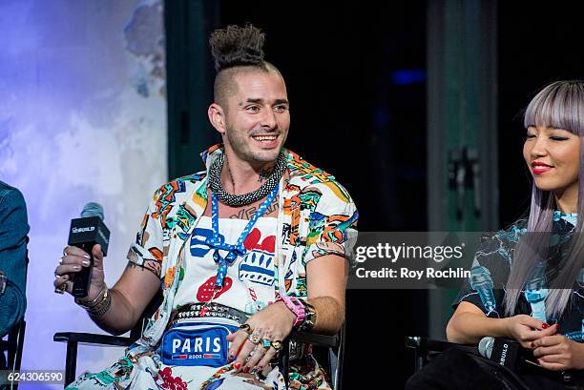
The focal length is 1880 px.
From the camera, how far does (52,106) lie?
952cm

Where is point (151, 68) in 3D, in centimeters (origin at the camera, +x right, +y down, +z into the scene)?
(-74, -67, 986)

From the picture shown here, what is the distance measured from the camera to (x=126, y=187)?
9703 millimetres

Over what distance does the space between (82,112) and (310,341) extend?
3.81 metres

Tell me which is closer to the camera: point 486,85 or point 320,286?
point 320,286

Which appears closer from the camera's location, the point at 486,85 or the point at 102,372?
the point at 102,372

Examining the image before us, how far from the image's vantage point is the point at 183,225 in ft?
23.2

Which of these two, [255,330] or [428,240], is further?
[428,240]

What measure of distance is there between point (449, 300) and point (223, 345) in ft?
13.0

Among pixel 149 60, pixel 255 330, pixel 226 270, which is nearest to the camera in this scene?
pixel 255 330

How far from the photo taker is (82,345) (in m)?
9.51

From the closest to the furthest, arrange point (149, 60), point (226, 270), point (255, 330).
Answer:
point (255, 330) → point (226, 270) → point (149, 60)

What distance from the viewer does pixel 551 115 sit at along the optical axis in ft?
20.4

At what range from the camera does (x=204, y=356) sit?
6.46 meters

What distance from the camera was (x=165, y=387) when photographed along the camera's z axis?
641 cm

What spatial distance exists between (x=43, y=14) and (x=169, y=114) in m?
0.86

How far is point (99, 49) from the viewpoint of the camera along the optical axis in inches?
382

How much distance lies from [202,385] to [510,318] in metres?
1.05

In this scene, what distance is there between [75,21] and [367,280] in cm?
219

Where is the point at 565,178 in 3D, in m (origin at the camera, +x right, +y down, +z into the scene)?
(0.91, -0.05, 6.25)

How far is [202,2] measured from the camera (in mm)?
10187

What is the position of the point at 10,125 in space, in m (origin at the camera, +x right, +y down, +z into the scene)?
(-1.41, -0.35, 9.39)

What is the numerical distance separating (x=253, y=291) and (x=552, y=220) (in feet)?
3.58
